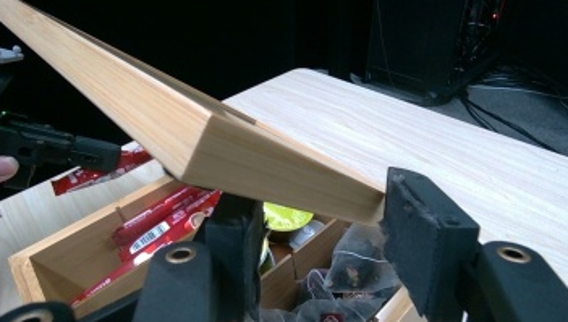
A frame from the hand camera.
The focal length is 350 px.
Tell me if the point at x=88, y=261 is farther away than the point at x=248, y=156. Yes.
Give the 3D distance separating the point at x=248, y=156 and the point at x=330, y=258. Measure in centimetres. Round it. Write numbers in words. Twenty-three centimetres.
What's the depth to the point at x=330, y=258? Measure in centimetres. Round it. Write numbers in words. Twenty-seven centimetres.
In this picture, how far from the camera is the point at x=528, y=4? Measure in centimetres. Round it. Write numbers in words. One hundred seventy-five centimetres.
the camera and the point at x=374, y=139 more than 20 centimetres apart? Yes.
